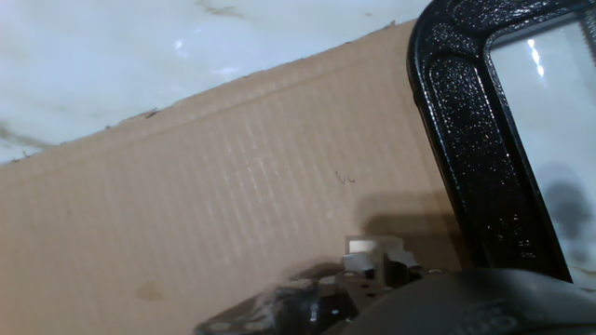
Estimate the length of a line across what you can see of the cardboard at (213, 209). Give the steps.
Real size ≈ 13.1 cm
Endpoints: (187, 99), (236, 302)
Size in the image = √((236 - 187)² + (302 - 99)²) = 209 px
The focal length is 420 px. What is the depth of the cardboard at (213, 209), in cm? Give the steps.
Distance = focal length × real size / size in the image = 420 × 13.1 / 209 = 26.3 cm
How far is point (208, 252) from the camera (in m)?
0.261
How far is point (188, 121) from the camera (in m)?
0.266
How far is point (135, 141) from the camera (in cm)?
26.6
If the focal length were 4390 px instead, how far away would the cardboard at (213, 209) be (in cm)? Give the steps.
Distance = focal length × real size / size in the image = 4390 × 13.1 / 209 = 275.2 cm
